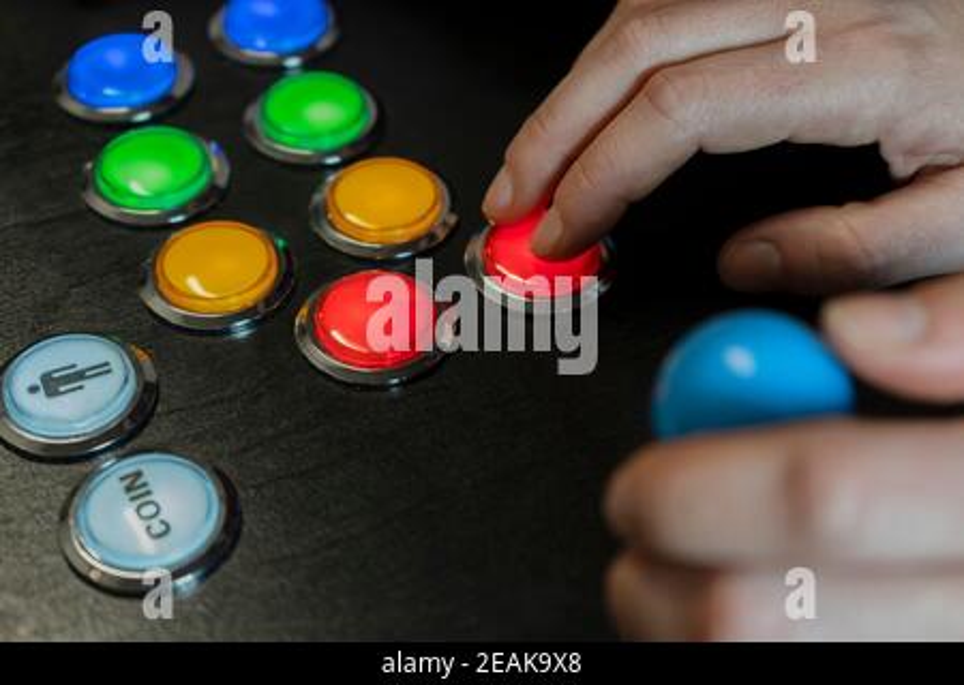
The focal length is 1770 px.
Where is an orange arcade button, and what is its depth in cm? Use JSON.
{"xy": [217, 277], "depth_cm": 38.1}
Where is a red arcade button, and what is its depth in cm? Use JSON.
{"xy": [369, 328], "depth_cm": 37.3}
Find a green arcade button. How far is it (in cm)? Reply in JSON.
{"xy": [155, 176], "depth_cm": 40.1}
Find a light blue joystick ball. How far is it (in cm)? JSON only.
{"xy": [748, 375], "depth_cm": 31.7}
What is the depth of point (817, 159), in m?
0.415
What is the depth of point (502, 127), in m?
0.425
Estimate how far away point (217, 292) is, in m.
0.379
